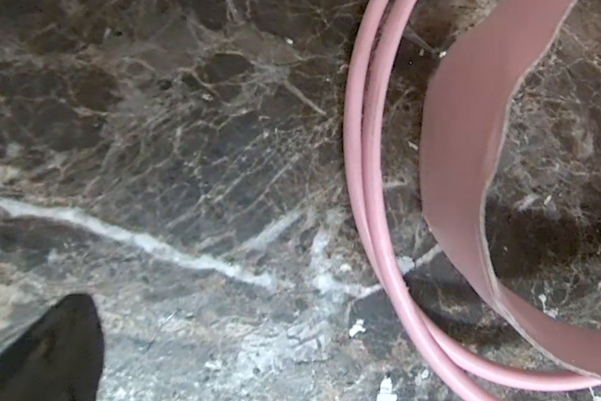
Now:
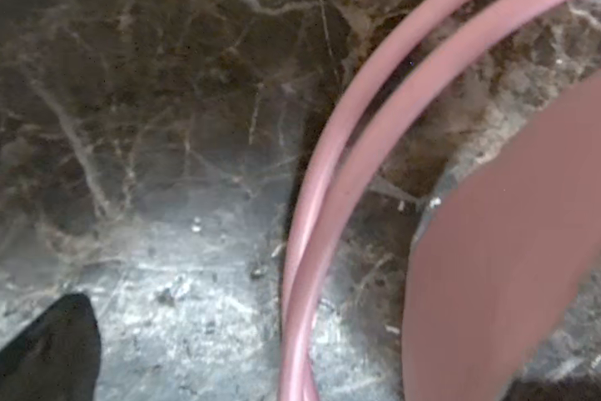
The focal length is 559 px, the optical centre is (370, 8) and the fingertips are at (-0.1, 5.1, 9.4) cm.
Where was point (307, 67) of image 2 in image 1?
out of view
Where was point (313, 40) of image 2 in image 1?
out of view
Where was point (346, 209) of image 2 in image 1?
[399, 26]
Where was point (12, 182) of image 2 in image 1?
out of view
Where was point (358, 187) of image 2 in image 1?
[405, 12]
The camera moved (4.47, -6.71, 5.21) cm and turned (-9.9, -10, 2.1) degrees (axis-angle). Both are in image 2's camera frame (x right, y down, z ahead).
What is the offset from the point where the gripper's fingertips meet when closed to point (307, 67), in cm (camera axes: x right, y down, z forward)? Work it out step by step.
In image 1: out of view, so can't triangulate
Depth by eye ≈ 13.0 cm
Right of the camera = (x - centre x) * depth / focal length = (307 - 370) * 13.0 / 559 = -1.5 cm
Down from the camera = (y - centre y) * depth / focal length = (67 - 8) * 13.0 / 559 = 1.4 cm
Offset = (right, down, depth) - fingertips = (-1.5, 1.4, 13.0) - (-0.1, 5.1, 9.4) = (-1.4, -3.7, 3.6) cm
Between the fingers? no
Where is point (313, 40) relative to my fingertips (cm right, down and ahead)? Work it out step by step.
In image 1: out of view, so can't triangulate
Depth by eye ≈ 12.9 cm
Right of the camera = (x - centre x) * depth / focal length = (313 - 370) * 12.9 / 559 = -1.3 cm
Down from the camera = (y - centre y) * depth / focal length = (40 - 8) * 12.9 / 559 = 0.7 cm
Offset = (right, down, depth) - fingertips = (-1.3, 0.7, 12.9) - (-0.1, 5.1, 9.4) = (-1.2, -4.4, 3.5) cm
Between the fingers? no
